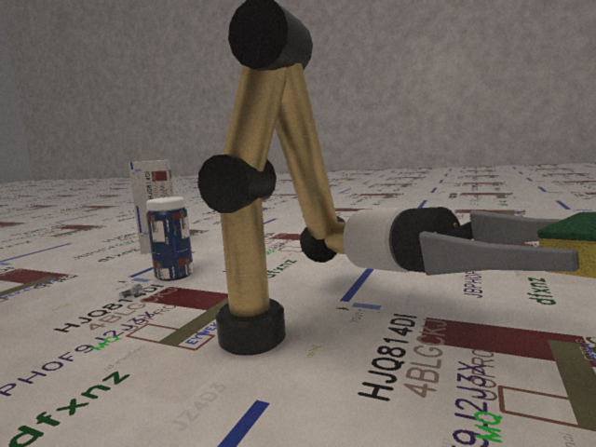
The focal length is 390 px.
Q1. Depth estimate for the jar seen at (169, 238), please. [centimeters] Answer in JSON.
A1. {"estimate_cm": 59.4}

Q2. I need the actual distance from the point at (557, 234) to the point at (286, 305), not the on-screen one. [centimeters] Answer in JSON.
A2. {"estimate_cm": 30.7}

Q3. Identify whichever of the point at (391, 263) and the point at (578, 400) lies farther from the camera. Answer in JSON.
A3. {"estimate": "point at (391, 263)"}

